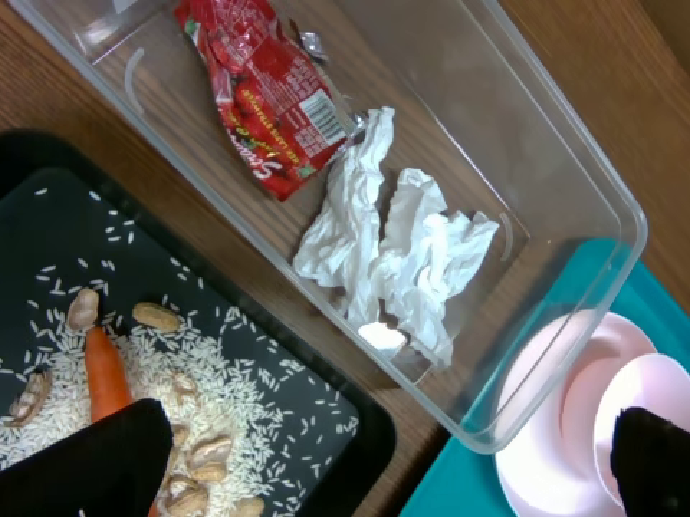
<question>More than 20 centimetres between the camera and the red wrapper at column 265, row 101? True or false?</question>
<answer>true</answer>
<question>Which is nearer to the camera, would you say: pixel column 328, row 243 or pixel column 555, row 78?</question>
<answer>pixel column 328, row 243</answer>
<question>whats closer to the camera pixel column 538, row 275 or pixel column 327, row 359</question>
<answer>pixel column 327, row 359</answer>
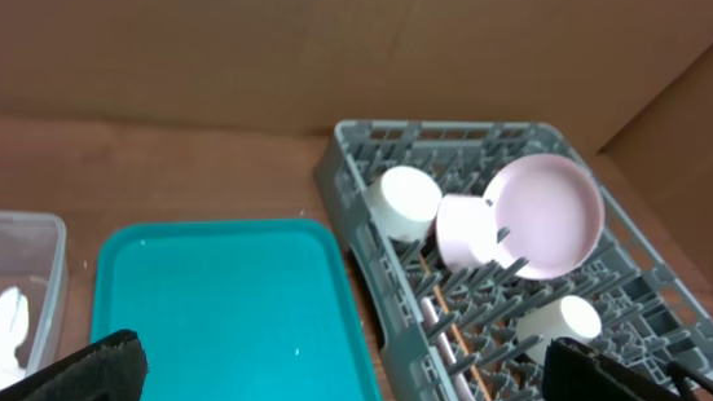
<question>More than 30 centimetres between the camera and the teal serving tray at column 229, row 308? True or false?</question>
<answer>true</answer>
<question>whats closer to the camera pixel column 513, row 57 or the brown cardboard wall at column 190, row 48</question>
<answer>the brown cardboard wall at column 190, row 48</answer>
